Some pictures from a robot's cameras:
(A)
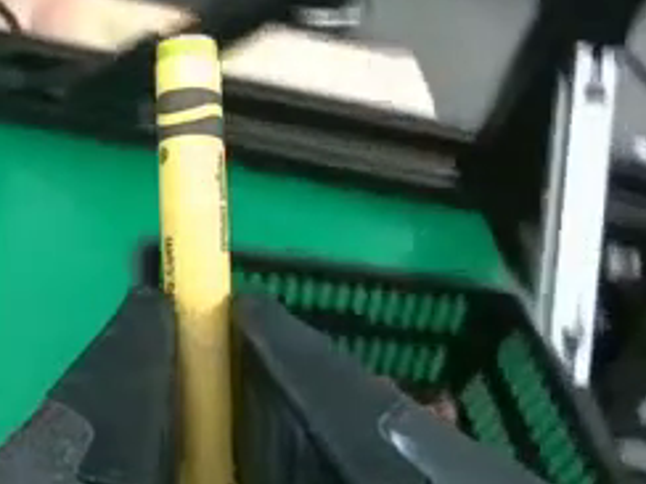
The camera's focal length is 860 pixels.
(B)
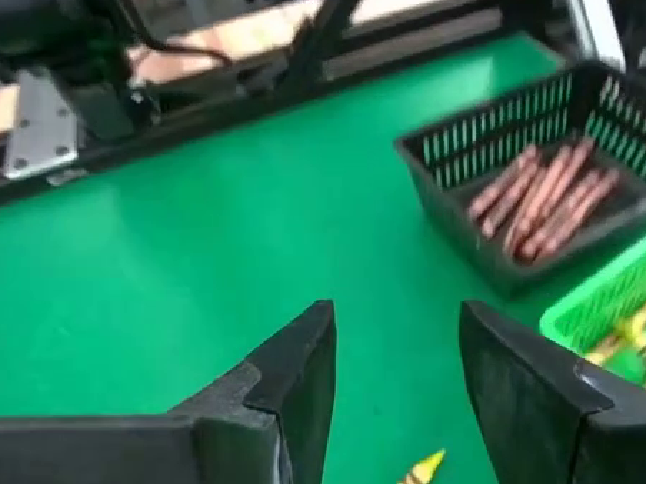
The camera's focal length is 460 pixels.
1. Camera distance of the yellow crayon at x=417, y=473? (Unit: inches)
8.1 inches
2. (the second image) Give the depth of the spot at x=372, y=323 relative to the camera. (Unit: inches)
10.3 inches
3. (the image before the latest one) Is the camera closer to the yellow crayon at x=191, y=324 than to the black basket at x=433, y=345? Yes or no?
Yes
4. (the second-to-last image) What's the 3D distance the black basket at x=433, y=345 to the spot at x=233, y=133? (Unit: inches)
6.7 inches
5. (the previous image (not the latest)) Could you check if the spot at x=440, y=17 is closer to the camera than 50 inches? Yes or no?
No
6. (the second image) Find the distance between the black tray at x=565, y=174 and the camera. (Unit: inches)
11.3 inches
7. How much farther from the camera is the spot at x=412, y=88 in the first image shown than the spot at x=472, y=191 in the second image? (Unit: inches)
11.8 inches
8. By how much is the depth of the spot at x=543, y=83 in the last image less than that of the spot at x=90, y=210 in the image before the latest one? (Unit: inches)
4.3 inches
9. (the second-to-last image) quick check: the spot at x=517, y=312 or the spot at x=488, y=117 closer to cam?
The spot at x=517, y=312
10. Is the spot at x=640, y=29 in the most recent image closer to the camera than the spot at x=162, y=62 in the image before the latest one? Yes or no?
No
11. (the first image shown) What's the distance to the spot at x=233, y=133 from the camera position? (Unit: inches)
18.2 inches
